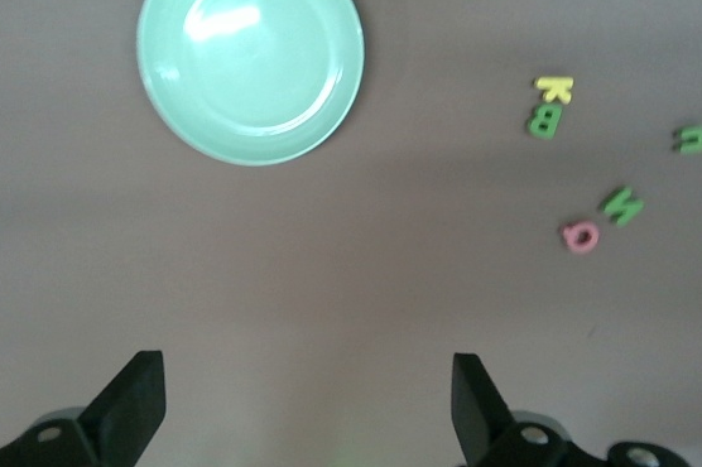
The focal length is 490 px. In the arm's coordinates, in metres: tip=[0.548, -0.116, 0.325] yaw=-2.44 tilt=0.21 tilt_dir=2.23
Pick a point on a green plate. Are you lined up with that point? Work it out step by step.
Green plate: at (251, 49)
Going straight down, the gripper lands at: (331, 158)
Gap right in the picture ≈ -0.071 m
Gap up in the picture ≈ 0.106 m
Picture right, in the arm's axes = (cos(yaw), sin(yaw)) = (cos(-2.44), sin(-2.44)) = (-0.764, -0.645)
Picture up, in the arm's axes = (-sin(yaw), cos(yaw)) = (0.645, -0.764)
Move = gap right · picture right + gap up · picture up = -0.071 · (-0.764, -0.645) + 0.106 · (0.645, -0.764) = (0.123, -0.035) m
Target = tip + move = (0.548, -0.116) + (0.123, -0.035) = (0.671, -0.151) m
Length of the move = √(0.123² + (-0.035)²) = 0.128 m
Lined up (within 0.02 m)? 0.128 ≥ 0.02, so no
